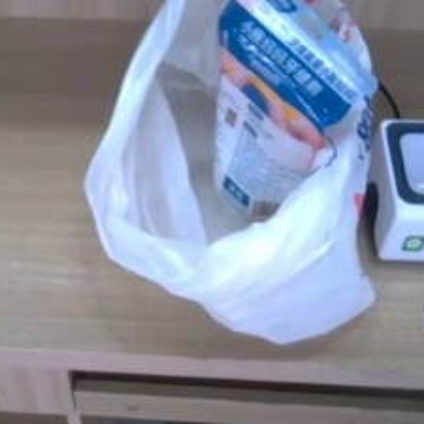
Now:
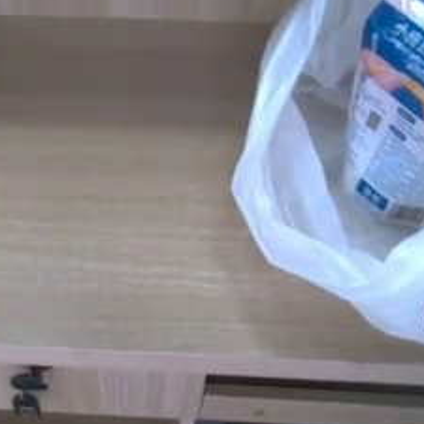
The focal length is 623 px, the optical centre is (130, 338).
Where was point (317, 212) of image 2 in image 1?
[179, 208]
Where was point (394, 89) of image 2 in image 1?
[244, 86]
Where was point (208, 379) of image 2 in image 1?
[73, 375]
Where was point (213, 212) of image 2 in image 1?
[83, 208]
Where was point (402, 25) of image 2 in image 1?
[247, 23]
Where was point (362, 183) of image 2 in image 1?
[227, 180]
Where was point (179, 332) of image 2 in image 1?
[29, 327]
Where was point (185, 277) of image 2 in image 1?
[44, 273]
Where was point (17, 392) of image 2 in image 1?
out of view
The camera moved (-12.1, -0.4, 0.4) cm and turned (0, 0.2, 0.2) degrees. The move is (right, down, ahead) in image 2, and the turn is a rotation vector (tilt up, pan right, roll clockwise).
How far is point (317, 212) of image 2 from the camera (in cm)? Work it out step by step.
Same point in image 1: (179, 208)
Lens distortion: small
With the camera's turn undone = (179, 208) rotated by (0, -0.2, -0.2) degrees = (176, 208)
Shift in x = 176 - 317 = -141 px
Pixels from centre = 176 - 130 = 46 px
Depth = (focal length · move right - pixels from centre · move ahead) / shift = (623 · (-12.1) - 46 · 0.4) / (-141) = (-7538.3 - 18.4) / (-141) = -7556.7 / (-141) = 53.6 cm
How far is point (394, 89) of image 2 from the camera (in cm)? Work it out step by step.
Same point in image 1: (244, 86)
Lens distortion: small
With the camera's turn undone = (244, 86) rotated by (0, -0.2, -0.2) degrees = (241, 86)
Shift in x = 241 - 394 = -153 px
Pixels from centre = 241 - 130 = 111 px
Depth = (focal length · move right - pixels from centre · move ahead) / shift = (623 · (-12.1) - 111 · 0.4) / (-153) = (-7538.3 - 44.4) / (-153) = -7582.7 / (-153) = 49.6 cm
